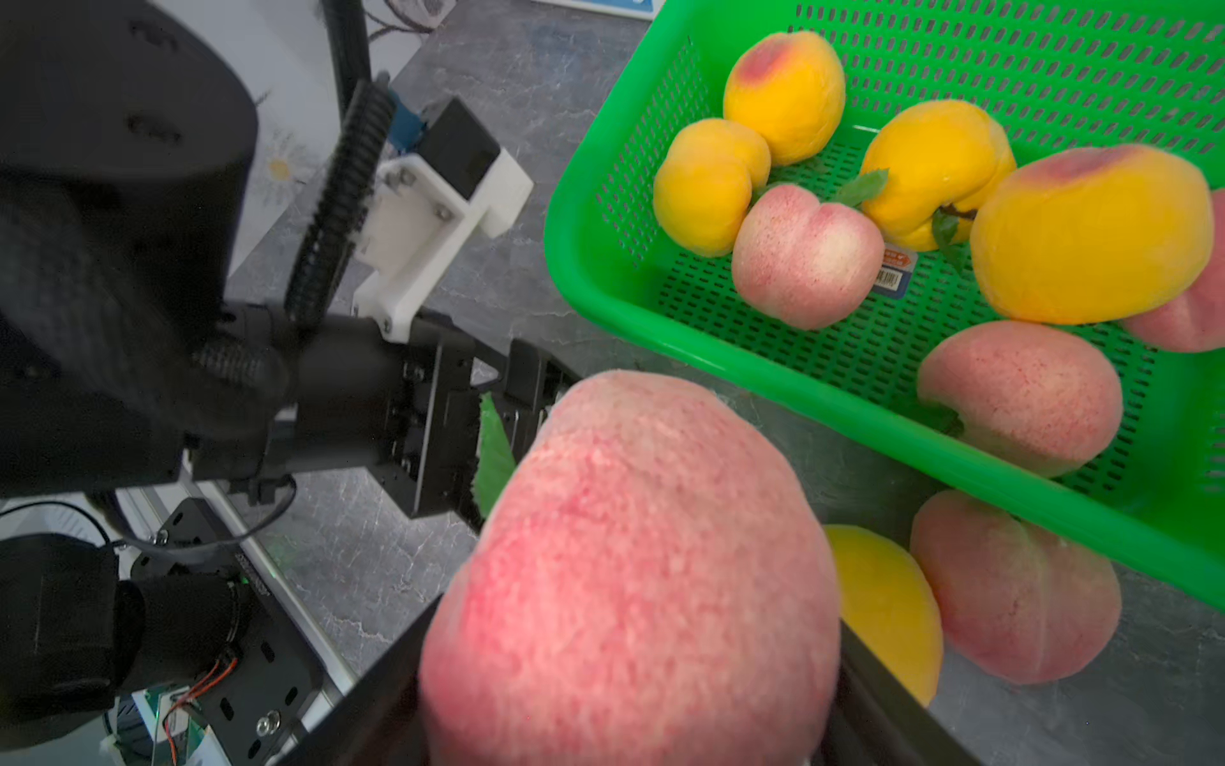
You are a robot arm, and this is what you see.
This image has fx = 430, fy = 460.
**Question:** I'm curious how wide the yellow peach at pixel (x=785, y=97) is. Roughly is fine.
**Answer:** 74 mm.

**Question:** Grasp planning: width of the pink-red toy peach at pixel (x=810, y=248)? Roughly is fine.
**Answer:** 76 mm.

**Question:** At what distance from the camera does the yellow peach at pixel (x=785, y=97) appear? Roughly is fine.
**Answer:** 269 mm.

